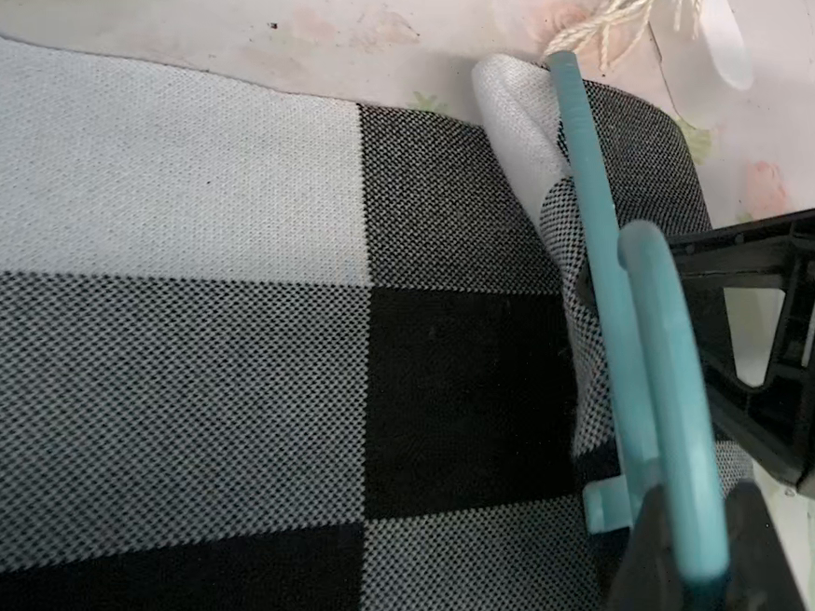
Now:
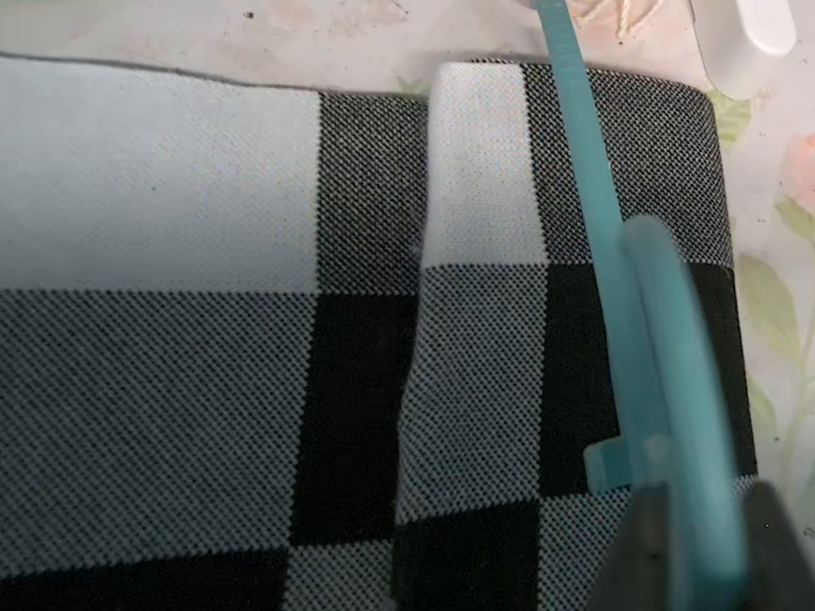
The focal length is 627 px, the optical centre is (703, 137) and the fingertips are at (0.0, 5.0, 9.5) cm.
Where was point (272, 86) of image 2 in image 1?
[308, 94]
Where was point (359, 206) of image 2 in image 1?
[401, 208]
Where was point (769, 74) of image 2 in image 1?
[723, 109]
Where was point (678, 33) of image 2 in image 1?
[648, 70]
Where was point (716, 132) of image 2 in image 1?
[690, 155]
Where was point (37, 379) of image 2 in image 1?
[105, 362]
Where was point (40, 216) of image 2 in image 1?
[96, 204]
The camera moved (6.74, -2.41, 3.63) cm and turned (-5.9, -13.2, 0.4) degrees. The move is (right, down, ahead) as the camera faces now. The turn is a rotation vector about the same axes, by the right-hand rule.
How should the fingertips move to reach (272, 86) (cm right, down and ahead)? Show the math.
Same point in image 1: (308, 94)
Lens distortion: small
Without the rotation = (308, 94) rotated by (5.9, 13.2, -0.4) degrees = (483, 38)
Shift in x = 483 - 272 = 211 px
Pixels from centre = 483 - 703 = -220 px
Depth = (focal length * move right - pixels from centre * move ahead) / shift = (627 * 6.74 - (-220) * 3.63) / 211 = (4225.98 - (-798.6)) / 211 = 5024.58 / 211 = 23.8 cm
Right of the camera = (x - centre x) * depth / focal length = (272 - 703) * 23.8 / 627 = -16.4 cm
Down from the camera = (y - centre y) * depth / focal length = (86 - 137) * 23.8 / 627 = -1.9 cm
Offset = (right, down, depth) - fingertips = (-16.4, -1.9, 23.8) - (0.0, 5.0, 9.5) = (-16.4, -6.9, 14.3) cm
Would closing now pinch that exact spot? no
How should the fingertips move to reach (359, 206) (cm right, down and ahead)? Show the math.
Same point in image 1: (401, 208)
Lens distortion: small
Without the rotation = (401, 208) rotated by (5.9, 13.2, -0.4) degrees = (565, 141)
Shift in x = 565 - 359 = 206 px
Pixels from centre = 565 - 703 = -138 px
Depth = (focal length * move right - pixels from centre * move ahead) / shift = (627 * 6.74 - (-138) * 3.63) / 206 = (4225.98 - (-500.94)) / 206 = 4726.92 / 206 = 22.9 cm
Right of the camera ~ -12.5 cm
Down from the camera ~ 2.3 cm
Offset = (right, down, depth) - fingertips = (-12.5, 2.3, 22.9) - (0.0, 5.0, 9.5) = (-12.5, -2.7, 13.4) cm
Would closing now pinch that exact spot? no
